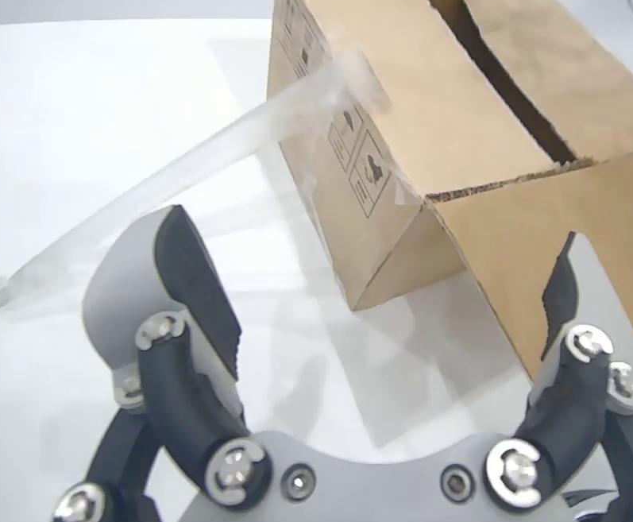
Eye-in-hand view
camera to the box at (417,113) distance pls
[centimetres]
21.3 centimetres

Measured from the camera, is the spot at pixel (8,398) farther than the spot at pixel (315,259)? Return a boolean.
False

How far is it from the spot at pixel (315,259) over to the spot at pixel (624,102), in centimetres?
31.6 centimetres

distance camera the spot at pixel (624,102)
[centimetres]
28.8 centimetres

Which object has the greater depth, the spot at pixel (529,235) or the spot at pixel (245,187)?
The spot at pixel (245,187)

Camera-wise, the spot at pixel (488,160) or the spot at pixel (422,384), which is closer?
The spot at pixel (488,160)

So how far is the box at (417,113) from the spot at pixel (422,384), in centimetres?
21.2 centimetres

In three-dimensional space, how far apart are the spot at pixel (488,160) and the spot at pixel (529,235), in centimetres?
5.6 centimetres

